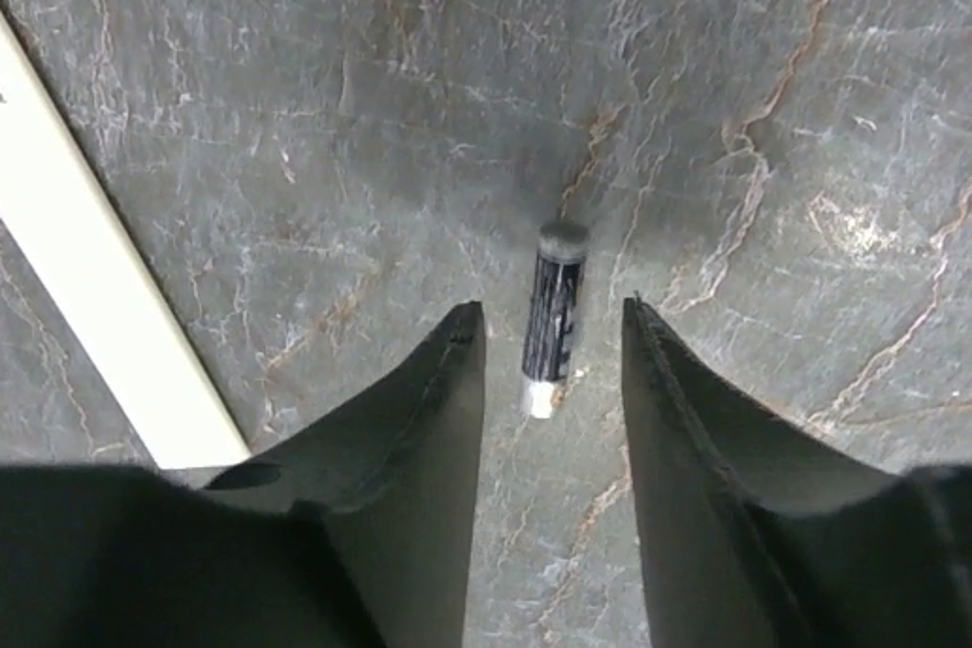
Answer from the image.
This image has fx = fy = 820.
How far does the hand need to go straight ahead to be even with the battery at (562, 240)? Answer in cm. A rough figure will do. Say it as you would aloud. Two centimetres.
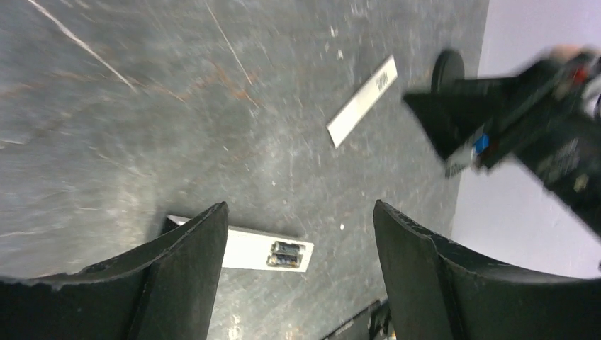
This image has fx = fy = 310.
How far does the hand need to go straight ahead to be even with the battery at (288, 261)? Answer in cm. A rough figure will do. Say it as you would aloud. Four centimetres.
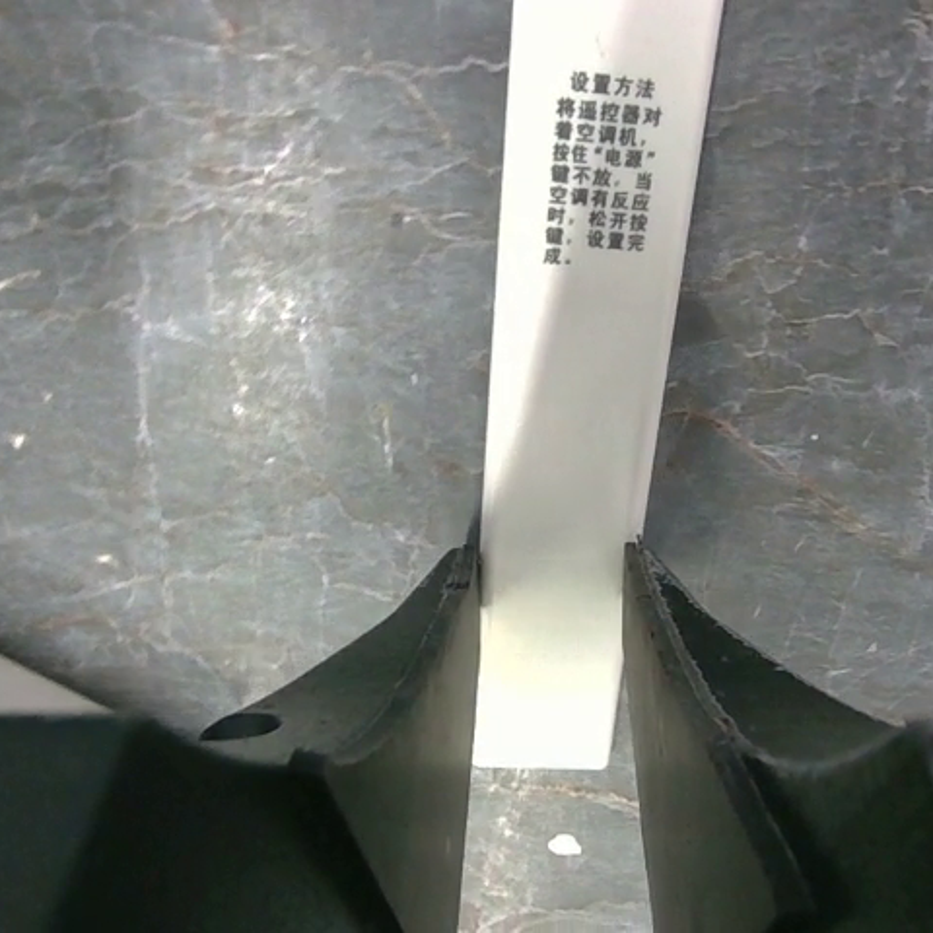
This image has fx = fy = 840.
How far does the hand need to go straight ahead to be even with the white cover strip at (613, 57)? Answer in cm. A rough figure will do. Say it as you would aloud. Four centimetres.
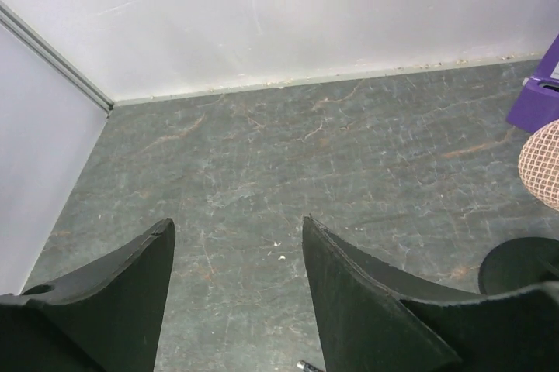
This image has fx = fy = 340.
How far does the hand need to go straight ahead to be even with the black stand at (529, 261)? Answer in cm. A rough figure will do. Say it as you would aloud. Nine centimetres.
